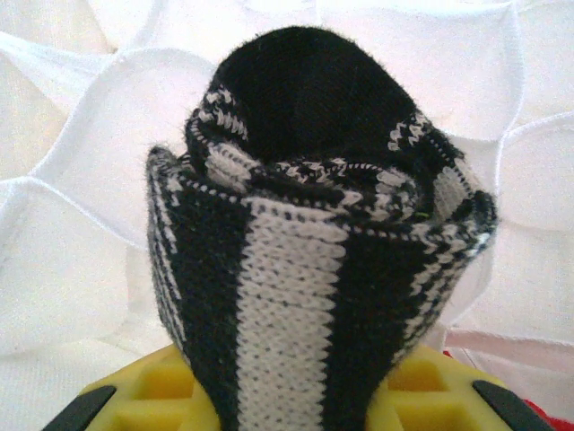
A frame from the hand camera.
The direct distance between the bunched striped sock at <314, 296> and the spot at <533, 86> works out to 25.0 cm.
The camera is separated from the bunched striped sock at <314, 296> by 4.5 cm.
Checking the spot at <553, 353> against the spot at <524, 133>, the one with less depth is the spot at <553, 353>.
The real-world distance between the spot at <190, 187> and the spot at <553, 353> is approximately 20.0 cm.
